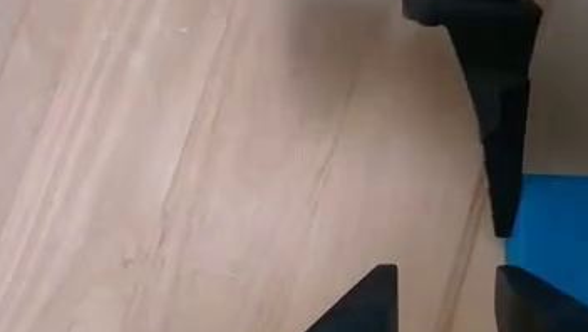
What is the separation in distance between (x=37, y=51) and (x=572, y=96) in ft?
0.58

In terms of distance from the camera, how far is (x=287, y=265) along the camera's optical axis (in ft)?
0.56

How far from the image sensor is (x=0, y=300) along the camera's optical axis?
0.18 metres

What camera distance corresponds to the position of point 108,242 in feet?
0.60

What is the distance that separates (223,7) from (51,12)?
5.7cm

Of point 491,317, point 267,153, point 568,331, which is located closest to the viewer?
point 568,331

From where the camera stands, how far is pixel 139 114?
188mm

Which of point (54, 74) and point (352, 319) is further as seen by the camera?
point (54, 74)

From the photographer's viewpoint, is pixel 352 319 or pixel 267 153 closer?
pixel 352 319

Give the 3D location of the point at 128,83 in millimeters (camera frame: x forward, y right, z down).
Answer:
(191, -53, -27)

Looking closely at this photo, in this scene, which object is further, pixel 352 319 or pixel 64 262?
pixel 64 262

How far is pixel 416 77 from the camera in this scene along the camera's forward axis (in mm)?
176

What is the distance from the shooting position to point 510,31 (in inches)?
4.53

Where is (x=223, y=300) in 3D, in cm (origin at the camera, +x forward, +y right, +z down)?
(17.3, -2.1, 4.2)

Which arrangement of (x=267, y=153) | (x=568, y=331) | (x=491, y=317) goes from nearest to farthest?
(x=568, y=331)
(x=491, y=317)
(x=267, y=153)

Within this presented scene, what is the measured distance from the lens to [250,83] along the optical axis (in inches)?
7.25

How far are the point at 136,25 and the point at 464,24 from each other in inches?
4.65

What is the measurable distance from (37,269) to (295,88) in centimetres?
9.9

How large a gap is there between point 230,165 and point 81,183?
0.05 meters

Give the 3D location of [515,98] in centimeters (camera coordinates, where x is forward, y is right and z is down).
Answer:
(13.0, 5.5, -1.7)

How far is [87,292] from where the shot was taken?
0.18 metres

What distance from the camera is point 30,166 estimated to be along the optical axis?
0.19 meters

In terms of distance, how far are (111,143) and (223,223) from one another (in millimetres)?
45
